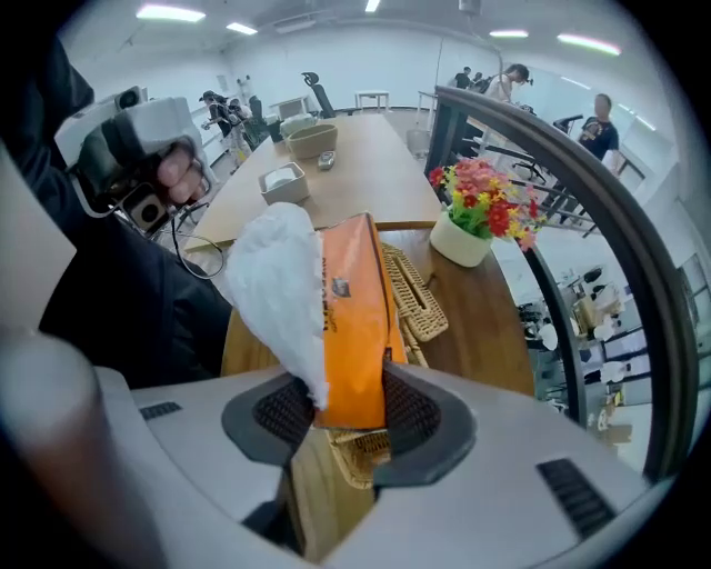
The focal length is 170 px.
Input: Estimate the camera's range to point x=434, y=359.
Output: Around 25.7 centimetres.
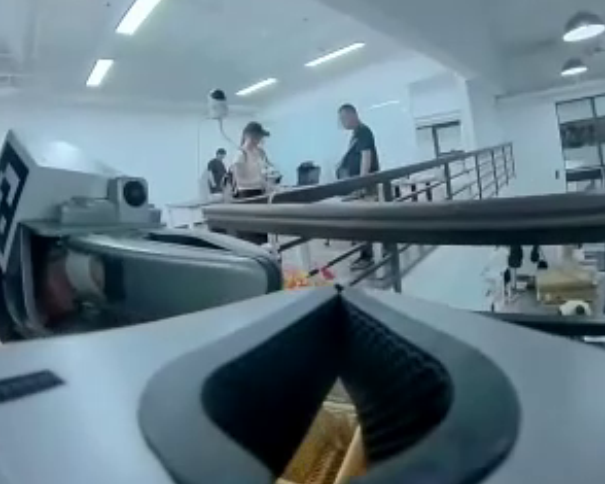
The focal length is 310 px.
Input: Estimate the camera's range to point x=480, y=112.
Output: Around 472.0 centimetres.
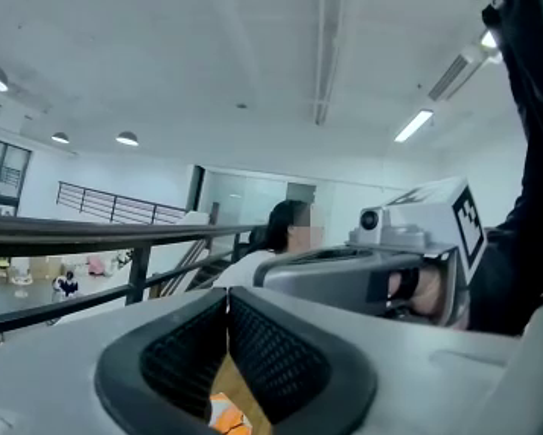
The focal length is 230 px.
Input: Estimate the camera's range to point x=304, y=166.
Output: Around 529.9 centimetres.
